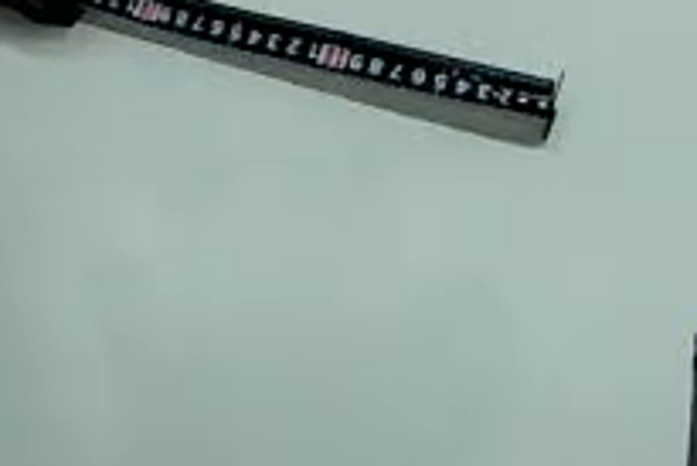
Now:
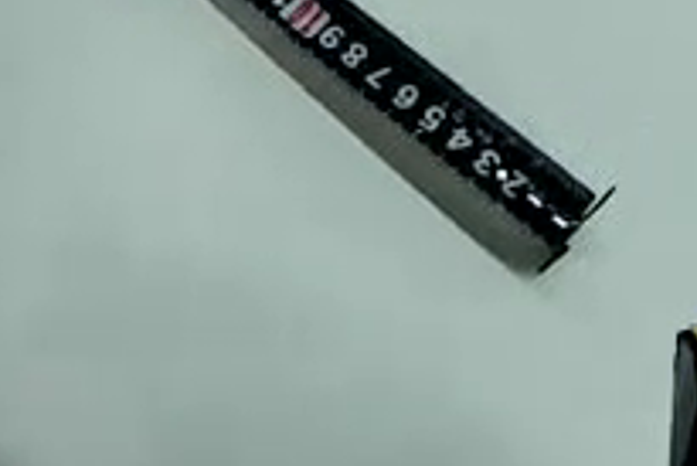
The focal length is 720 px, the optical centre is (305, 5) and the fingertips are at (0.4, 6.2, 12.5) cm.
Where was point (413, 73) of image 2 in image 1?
[415, 61]
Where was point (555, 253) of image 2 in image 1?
[549, 122]
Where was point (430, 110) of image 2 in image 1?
[437, 77]
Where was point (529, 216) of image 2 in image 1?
[525, 109]
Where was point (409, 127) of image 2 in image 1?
[431, 91]
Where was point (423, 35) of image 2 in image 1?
[406, 39]
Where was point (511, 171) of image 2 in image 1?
[500, 90]
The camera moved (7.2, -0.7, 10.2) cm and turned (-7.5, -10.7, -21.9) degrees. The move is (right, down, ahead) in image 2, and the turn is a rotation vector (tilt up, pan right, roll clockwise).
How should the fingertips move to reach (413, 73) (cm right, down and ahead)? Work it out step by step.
Same point in image 1: (415, 61)
Lens distortion: small
Corrected for the turn = (415, 61) rotated by (7.5, 10.7, 21.9) degrees = (542, 34)
Parallax in x = 542 − 413 = 129 px
Pixels from centre = 542 − 305 = 237 px
Depth = (focal length × move right − pixels from centre × move ahead) / parallax = (720 × 7.2 − 237 × 10.2) / 129 = (5184 − 2417.4) / 129 = 2766.6 / 129 = 21.4 cm
Right of the camera = (x − centre x) × depth / focal length = (413 − 305) × 21.4 / 720 = 3.2 cm
Down from the camera = (y − centre y) × depth / focal length = (73 − 5) × 21.4 / 720 = 2.0 cm
Offset = (right, down, depth) − fingertips = (3.2, 2.0, 21.4) − (0.4, 6.2, 12.5) = (2.8, -4.2, 8.9) cm
Between the fingers? no
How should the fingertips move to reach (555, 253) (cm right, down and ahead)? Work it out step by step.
Same point in image 1: (549, 122)
Lens distortion: large, but it has little effect on this depth
Corrected for the turn = (549, 122) rotated by (7.5, 10.7, 21.9) degrees = (651, 147)
Parallax in y = 147 − 253 = -106 px
Pixels from centre = 147 − 5 = 142 px
Depth = (focal length × move down − pixels from centre × move ahead) / parallax = (720 × (-0.7) − 142 × 10.2) / (-106) = (-504 − 1448.4) / (-106) = -1952.4 / (-106) = 18.4 cm
Right of the camera ≈ 7.0 cm
Down from the camera ≈ 6.9 cm
Offset = (right, down, depth) − fingertips = (7.0, 6.9, 18.4) − (0.4, 6.2, 12.5) = (6.6, 0.7, 5.9) cm
Between the fingers? no
